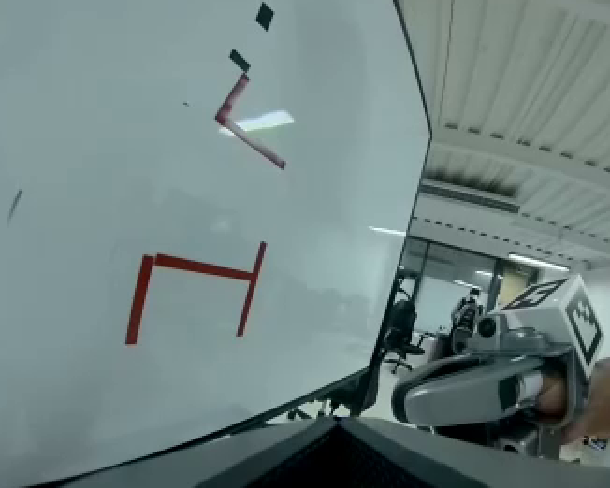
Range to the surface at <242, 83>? Somewhere near 27.9 cm.
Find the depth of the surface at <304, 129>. Depth: 37.8 cm.
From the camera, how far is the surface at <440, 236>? Estimated at 427.1 cm.
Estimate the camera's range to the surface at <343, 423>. It's roughly 9.4 cm from the lens.
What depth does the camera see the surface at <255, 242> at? That's 34.2 cm.
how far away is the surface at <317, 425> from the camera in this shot 9.4 cm from the camera.
